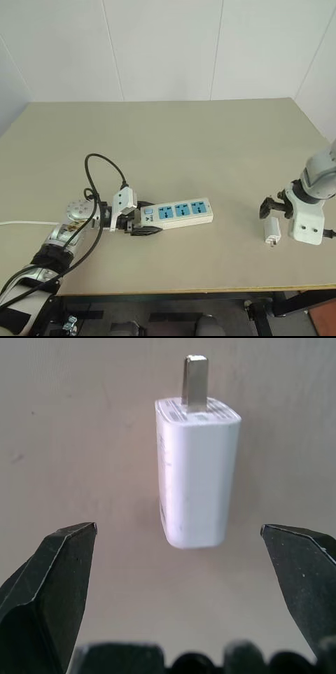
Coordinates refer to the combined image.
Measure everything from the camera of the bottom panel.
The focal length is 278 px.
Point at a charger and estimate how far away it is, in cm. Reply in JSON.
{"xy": [195, 472], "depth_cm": 9.6}
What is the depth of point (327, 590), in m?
0.069
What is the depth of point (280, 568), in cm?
9.3
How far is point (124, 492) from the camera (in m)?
0.137
